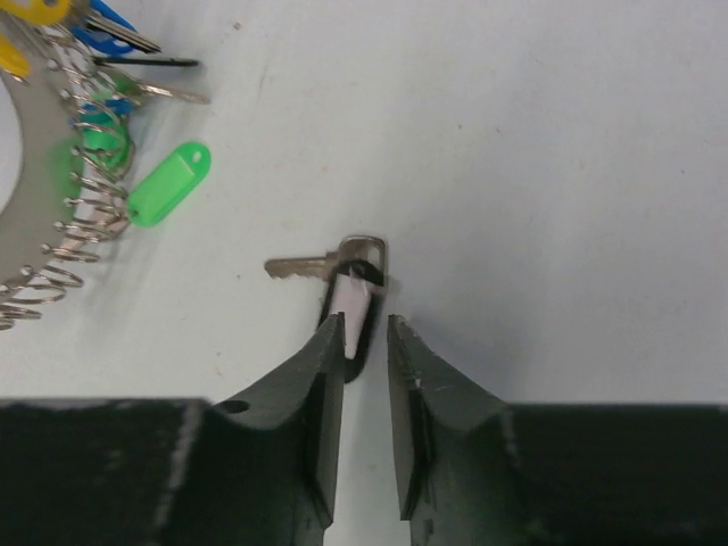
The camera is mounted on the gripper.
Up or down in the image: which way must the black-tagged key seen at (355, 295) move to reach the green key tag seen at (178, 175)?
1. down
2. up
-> 2
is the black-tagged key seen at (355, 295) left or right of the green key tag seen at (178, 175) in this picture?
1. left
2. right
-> 2
